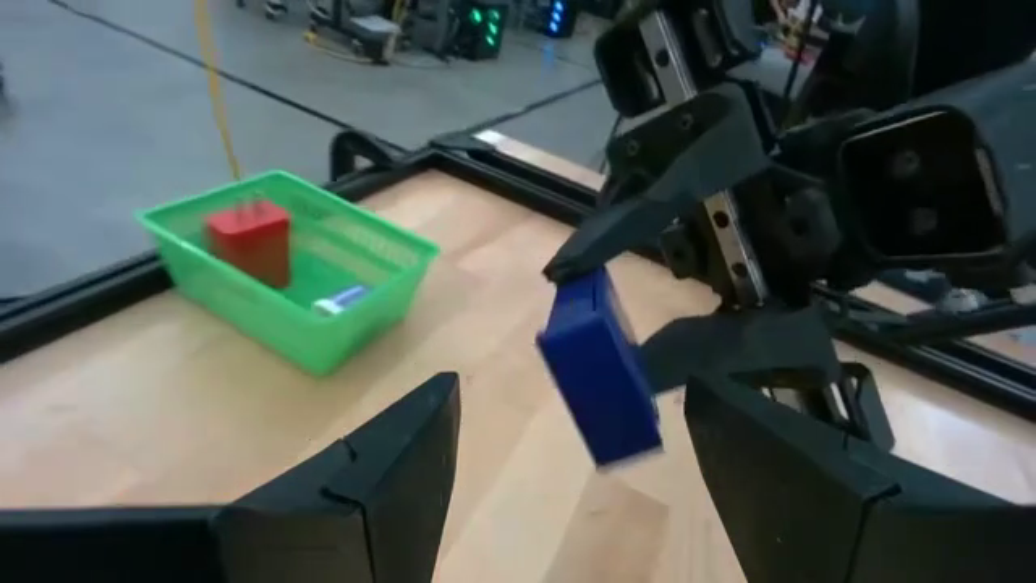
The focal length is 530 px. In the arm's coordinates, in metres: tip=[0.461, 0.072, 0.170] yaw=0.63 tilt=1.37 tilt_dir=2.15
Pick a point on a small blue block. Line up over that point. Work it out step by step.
Small blue block: at (588, 347)
Spot straight below the gripper: (568, 393)
Gap right in the image ≈ 0.002 m
Gap up in the image ≈ 0.006 m
Image right, in the arm's axes = (cos(yaw), sin(yaw)) = (cos(0.63), sin(0.63)) = (0.808, 0.589)
Image up, in the arm's axes = (-sin(yaw), cos(yaw)) = (-0.589, 0.808)
Move = gap right × image right + gap up × image up = 0.002 × (0.808, 0.589) + 0.006 × (-0.589, 0.808) = (-0.002, 0.006) m
Goal = tip + move = (0.461, 0.072) + (-0.002, 0.006) = (0.459, 0.078) m
Distance to move = √((-0.002)² + 0.006²) = 0.006 m
Lined up already (within 0.02 m)? 0.006 < 0.02, so yes
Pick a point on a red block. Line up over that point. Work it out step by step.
Red block: at (250, 227)
Spot straight below the gripper: (568, 393)
Gap right in the image ≈ -0.163 m
Gap up in the image ≈ 0.219 m
Image right, in the arm's axes = (cos(yaw), sin(yaw)) = (cos(0.63), sin(0.63)) = (0.808, 0.589)
Image up, in the arm's axes = (-sin(yaw), cos(yaw)) = (-0.589, 0.808)
Move = gap right × image right + gap up × image up = -0.163 × (0.808, 0.589) + 0.219 × (-0.589, 0.808) = (-0.261, 0.081) m
Goal = tip + move = (0.461, 0.072) + (-0.261, 0.081) = (0.200, 0.153) m
Distance to move = √((-0.261)² + 0.081²) = 0.273 m
Lined up already (within 0.02 m)? 0.273 ≥ 0.02, so no
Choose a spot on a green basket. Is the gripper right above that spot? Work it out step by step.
Green basket: at (353, 250)
Spot straight below the gripper: (568, 393)
Gap right in the image ≈ -0.108 m
Gap up in the image ≈ 0.263 m
Image right, in the arm's axes = (cos(yaw), sin(yaw)) = (cos(0.63), sin(0.63)) = (0.808, 0.589)
Image up, in the arm's axes = (-sin(yaw), cos(yaw)) = (-0.589, 0.808)
Move = gap right × image right + gap up × image up = -0.108 × (0.808, 0.589) + 0.263 × (-0.589, 0.808) = (-0.242, 0.149) m
Goal = tip + move = (0.461, 0.072) + (-0.242, 0.149) = (0.219, 0.221) m
Distance to move = √((-0.242)² + 0.149²) = 0.284 m
Lined up (within 0.02 m)? 0.284 ≥ 0.02, so no
